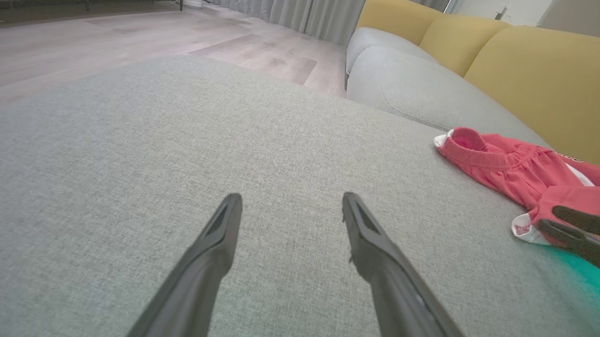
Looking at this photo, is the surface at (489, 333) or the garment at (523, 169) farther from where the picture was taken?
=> The garment at (523, 169) is more distant.
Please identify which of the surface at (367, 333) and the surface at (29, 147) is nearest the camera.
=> The surface at (367, 333) is the nearer one.
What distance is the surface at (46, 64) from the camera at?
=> Around 0.985 m.
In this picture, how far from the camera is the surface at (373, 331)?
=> That's 0.140 m.
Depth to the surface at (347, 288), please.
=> Maybe 0.154 m.
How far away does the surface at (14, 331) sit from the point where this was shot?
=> 0.100 m.
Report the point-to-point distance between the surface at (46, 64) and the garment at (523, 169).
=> Best guess: 1.540 m.
